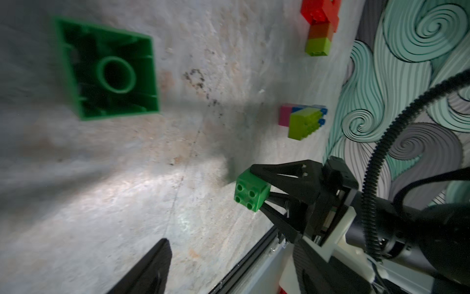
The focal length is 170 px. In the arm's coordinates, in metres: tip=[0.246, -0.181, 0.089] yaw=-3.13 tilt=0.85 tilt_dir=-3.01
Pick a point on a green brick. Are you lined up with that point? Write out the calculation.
Green brick: at (252, 188)
Where the gripper would land, going straight down: (162, 187)
Gap right in the picture ≈ 0.089 m
Gap up in the picture ≈ -0.030 m
Picture right, in the arm's axes = (cos(yaw), sin(yaw)) = (cos(-3.13), sin(-3.13)) = (-1.000, -0.012)
Picture up, in the arm's axes = (-sin(yaw), cos(yaw)) = (0.012, -1.000)
Move = gap right × picture right + gap up × picture up = 0.089 × (-1.000, -0.012) + (-0.030) × (0.012, -1.000) = (-0.089, 0.029) m
Target = tip + move = (0.246, -0.181) + (-0.089, 0.029) = (0.157, -0.152) m
Length of the move = √((-0.089)² + 0.029²) = 0.094 m
Lined up (within 0.02 m)? 0.094 ≥ 0.02, so no
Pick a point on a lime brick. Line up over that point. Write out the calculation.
Lime brick: at (317, 47)
Where the gripper would land, going straight down: (162, 187)
Gap right in the picture ≈ 0.282 m
Gap up in the picture ≈ 0.130 m
Picture right, in the arm's axes = (cos(yaw), sin(yaw)) = (cos(-3.13), sin(-3.13)) = (-1.000, -0.012)
Picture up, in the arm's axes = (-sin(yaw), cos(yaw)) = (0.012, -1.000)
Move = gap right × picture right + gap up × picture up = 0.282 × (-1.000, -0.012) + 0.130 × (0.012, -1.000) = (-0.280, -0.133) m
Target = tip + move = (0.246, -0.181) + (-0.280, -0.133) = (-0.034, -0.314) m
Length of the move = √((-0.280)² + (-0.133)²) = 0.310 m
Lined up already (within 0.02 m)? 0.310 ≥ 0.02, so no
